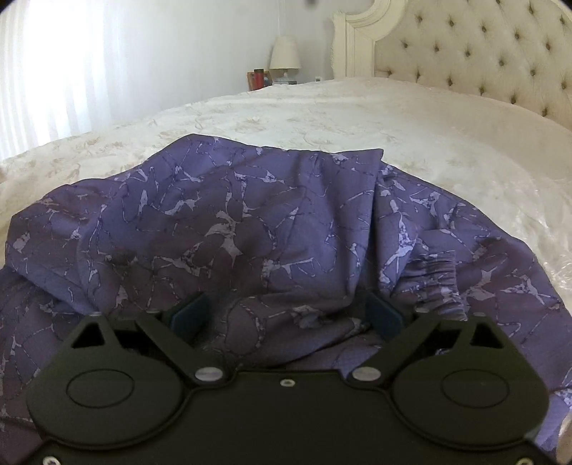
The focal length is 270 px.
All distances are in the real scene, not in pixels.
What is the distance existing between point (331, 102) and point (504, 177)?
54.2cm

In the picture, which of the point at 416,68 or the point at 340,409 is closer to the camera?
the point at 340,409

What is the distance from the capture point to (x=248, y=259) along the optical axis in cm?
13.1

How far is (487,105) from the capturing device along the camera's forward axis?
2.158 feet

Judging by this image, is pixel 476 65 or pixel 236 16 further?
pixel 236 16

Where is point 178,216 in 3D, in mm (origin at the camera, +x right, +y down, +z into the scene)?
(-71, -13, 161)

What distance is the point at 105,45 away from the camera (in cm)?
87.3

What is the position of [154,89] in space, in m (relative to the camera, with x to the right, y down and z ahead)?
(-0.760, -0.830, 1.200)

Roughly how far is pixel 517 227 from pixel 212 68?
1.71 metres

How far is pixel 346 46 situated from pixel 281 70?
0.47m

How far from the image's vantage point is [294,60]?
1.41 metres

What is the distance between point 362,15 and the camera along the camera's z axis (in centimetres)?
100.7

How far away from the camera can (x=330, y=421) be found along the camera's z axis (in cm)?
4.1

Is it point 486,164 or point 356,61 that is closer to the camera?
point 486,164

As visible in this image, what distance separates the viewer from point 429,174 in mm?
271

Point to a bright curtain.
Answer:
(54, 71)

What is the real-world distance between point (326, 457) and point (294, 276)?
0.09 meters

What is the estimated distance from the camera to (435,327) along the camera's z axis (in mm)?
73

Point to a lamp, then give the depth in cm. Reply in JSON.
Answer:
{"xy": [285, 57], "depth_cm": 139.5}
